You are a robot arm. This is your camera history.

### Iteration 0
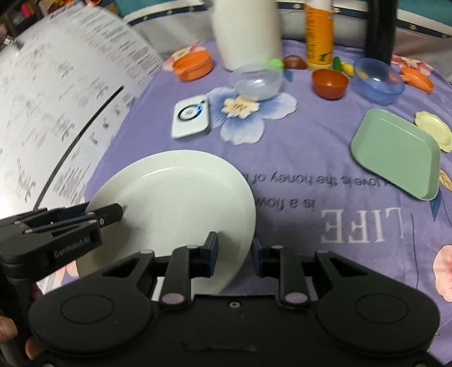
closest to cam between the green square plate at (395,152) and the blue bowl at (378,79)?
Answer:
green square plate
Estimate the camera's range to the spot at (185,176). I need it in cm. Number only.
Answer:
20.6
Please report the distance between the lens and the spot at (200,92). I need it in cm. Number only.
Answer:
39.0

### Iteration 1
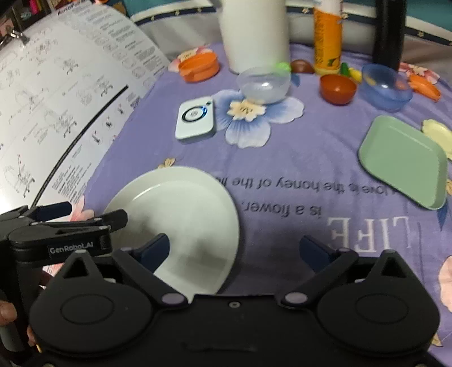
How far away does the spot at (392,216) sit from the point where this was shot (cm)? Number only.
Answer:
18.6
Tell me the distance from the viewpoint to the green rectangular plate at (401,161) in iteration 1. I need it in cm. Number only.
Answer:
22.0
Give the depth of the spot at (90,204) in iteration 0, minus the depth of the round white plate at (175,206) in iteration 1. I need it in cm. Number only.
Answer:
-5.4
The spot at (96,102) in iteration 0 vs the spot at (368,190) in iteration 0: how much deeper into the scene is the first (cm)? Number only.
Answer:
17.3
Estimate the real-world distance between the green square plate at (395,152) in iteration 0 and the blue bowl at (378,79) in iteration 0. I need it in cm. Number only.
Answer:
18.5
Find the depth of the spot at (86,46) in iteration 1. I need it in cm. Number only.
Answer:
36.2
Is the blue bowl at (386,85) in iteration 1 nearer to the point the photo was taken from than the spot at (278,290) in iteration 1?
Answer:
No
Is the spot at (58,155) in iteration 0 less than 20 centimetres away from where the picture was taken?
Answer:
No
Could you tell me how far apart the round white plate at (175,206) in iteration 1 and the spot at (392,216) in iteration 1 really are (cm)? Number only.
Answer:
25.5
